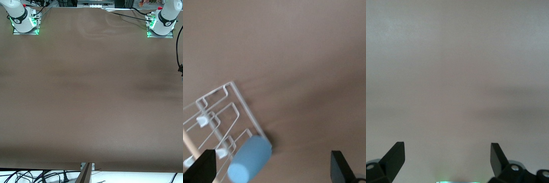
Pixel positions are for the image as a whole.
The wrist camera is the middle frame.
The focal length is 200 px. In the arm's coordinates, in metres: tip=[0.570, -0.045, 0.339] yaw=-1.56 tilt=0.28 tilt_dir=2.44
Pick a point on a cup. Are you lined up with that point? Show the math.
Cup: at (250, 160)
Where the gripper would land: (307, 65)
Offset right in the image ≈ -0.117 m
Offset up in the image ≈ -0.197 m
Image right, in the arm's axes = (cos(yaw), sin(yaw)) = (cos(-1.56), sin(-1.56)) = (0.011, -1.000)
Image up, in the arm's axes = (-sin(yaw), cos(yaw)) = (1.000, 0.011)
Move = offset right × image right + offset up × image up = -0.117 × (0.011, -1.000) + (-0.197) × (1.000, 0.011) = (-0.198, 0.115) m
Target = tip + move = (0.570, -0.045) + (-0.198, 0.115) = (0.372, 0.070) m
Length of the move = √((-0.198)² + 0.115²) = 0.229 m
Lined up (within 0.02 m)? 0.229 ≥ 0.02, so no
